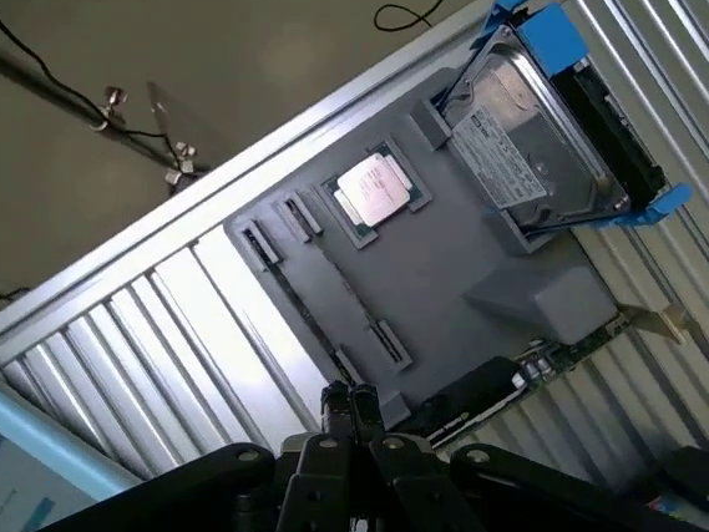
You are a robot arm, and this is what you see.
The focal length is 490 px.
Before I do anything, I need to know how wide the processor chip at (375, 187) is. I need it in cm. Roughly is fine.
My estimate is 5 centimeters.
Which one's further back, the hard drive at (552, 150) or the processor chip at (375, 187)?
Farther: the processor chip
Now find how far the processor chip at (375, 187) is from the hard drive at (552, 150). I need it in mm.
I get 133 millimeters.
